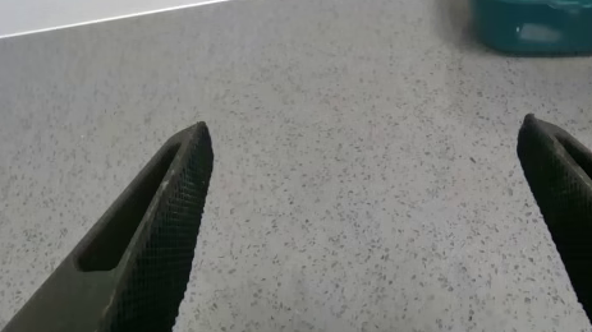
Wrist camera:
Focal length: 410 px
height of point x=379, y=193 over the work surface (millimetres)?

0 millimetres.

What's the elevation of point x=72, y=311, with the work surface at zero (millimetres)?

205 millimetres.

